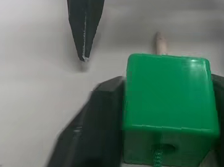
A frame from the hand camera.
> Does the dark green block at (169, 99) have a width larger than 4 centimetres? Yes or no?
no
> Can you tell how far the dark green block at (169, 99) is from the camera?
0.076 metres
